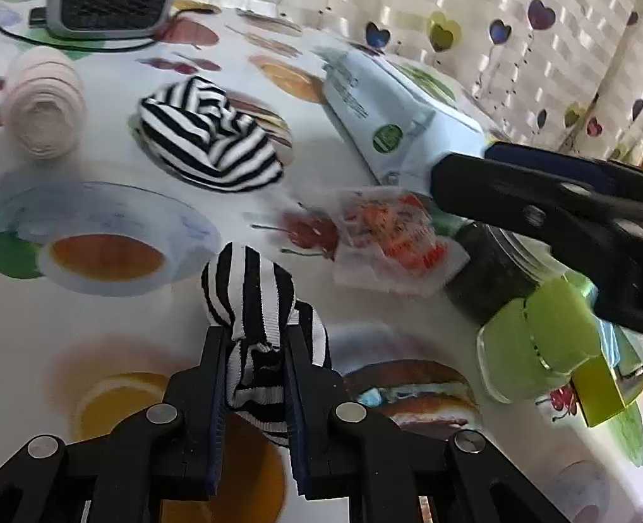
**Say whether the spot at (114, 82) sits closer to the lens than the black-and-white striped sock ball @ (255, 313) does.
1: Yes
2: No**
2

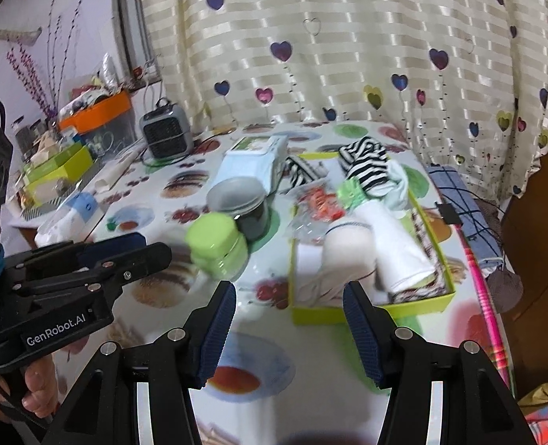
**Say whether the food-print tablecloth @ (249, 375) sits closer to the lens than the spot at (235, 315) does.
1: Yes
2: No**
1

